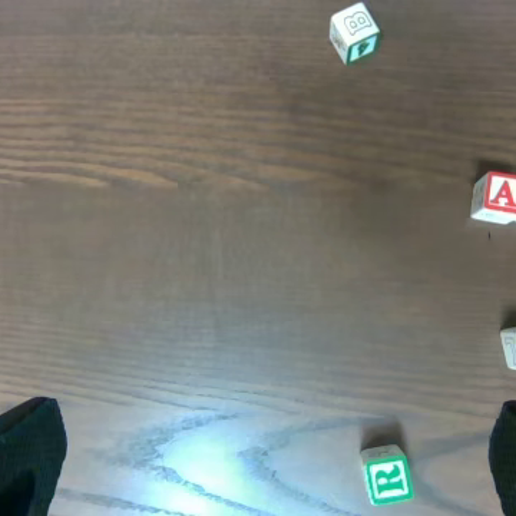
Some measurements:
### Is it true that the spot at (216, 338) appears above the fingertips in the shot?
yes

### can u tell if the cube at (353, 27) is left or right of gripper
right

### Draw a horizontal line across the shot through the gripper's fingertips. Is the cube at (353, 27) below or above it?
above

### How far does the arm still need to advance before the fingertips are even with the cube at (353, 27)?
0.345 m

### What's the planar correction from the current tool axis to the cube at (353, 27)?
0.064 m right, 0.074 m up

